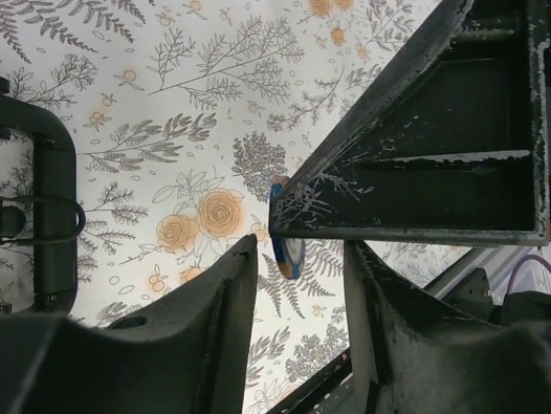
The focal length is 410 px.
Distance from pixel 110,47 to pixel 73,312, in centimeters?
18.9
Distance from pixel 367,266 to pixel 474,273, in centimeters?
52.6
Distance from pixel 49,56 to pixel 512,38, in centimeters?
28.4
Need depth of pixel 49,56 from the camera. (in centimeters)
28.2
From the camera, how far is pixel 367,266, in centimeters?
10.9
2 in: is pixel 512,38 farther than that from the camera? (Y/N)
Y
